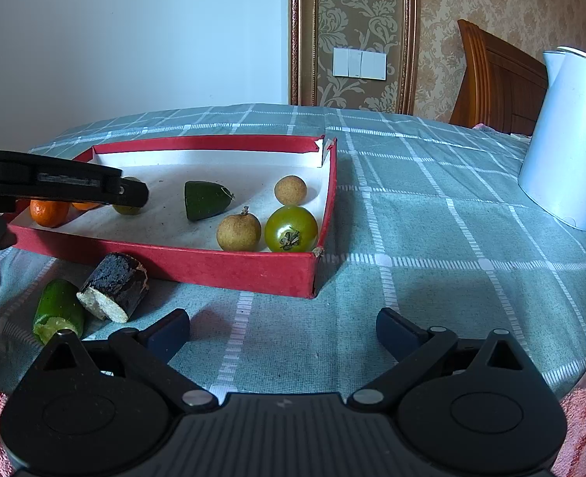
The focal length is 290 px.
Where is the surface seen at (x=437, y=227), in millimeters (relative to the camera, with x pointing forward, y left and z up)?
(229, -125, 10)

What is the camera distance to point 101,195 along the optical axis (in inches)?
5.10

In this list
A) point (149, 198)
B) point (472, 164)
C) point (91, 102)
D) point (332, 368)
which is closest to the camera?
point (332, 368)

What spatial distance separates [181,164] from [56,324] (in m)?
0.240

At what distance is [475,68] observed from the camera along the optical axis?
0.721 meters

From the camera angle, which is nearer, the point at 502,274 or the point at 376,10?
the point at 502,274

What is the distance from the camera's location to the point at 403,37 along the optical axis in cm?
69.4

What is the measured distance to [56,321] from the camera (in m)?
0.113

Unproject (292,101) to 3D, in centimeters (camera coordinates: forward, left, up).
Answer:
(75.6, -0.1, 38.7)

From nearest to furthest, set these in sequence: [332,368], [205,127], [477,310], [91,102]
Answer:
[332,368], [477,310], [205,127], [91,102]

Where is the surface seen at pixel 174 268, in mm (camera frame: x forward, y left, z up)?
(161, 70, -18)

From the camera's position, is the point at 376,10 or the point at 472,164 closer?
the point at 472,164

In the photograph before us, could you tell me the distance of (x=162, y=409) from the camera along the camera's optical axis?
0.048 meters

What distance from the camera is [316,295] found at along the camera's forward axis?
169mm

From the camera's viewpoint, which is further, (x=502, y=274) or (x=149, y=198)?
(x=149, y=198)

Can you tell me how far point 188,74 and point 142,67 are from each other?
15.3 cm

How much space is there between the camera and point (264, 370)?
12.8 cm

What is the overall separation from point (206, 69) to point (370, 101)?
1.662 ft

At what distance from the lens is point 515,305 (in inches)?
6.19

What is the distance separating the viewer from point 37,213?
7.65 inches

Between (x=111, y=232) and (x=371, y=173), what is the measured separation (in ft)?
0.869

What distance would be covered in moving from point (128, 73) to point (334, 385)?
95.4 centimetres

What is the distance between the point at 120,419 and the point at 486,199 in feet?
1.170
